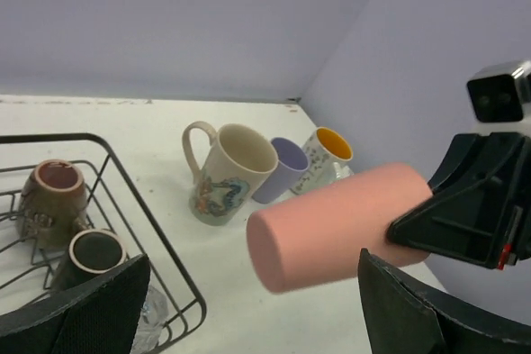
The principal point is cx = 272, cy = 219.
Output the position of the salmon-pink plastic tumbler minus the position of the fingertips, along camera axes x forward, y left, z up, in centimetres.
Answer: (8.3, -3.0, 1.0)
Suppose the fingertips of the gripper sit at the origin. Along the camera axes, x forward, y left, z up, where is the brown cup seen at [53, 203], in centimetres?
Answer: (18.8, 20.3, 4.0)
